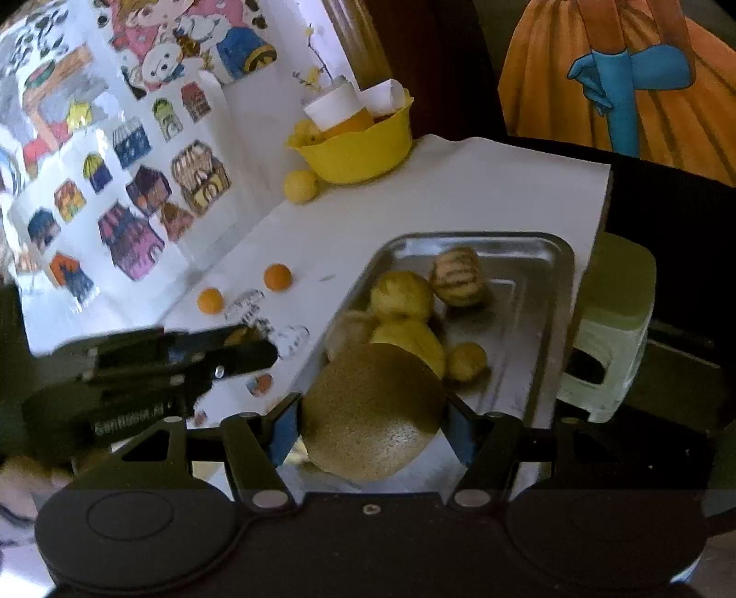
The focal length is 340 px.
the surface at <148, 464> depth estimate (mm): 59
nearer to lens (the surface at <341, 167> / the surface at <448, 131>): surface at <341, 167>
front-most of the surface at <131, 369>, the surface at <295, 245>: surface at <131, 369>
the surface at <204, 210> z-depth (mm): 453
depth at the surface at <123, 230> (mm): 371
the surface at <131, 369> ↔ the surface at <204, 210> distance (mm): 389
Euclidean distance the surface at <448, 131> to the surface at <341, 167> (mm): 314
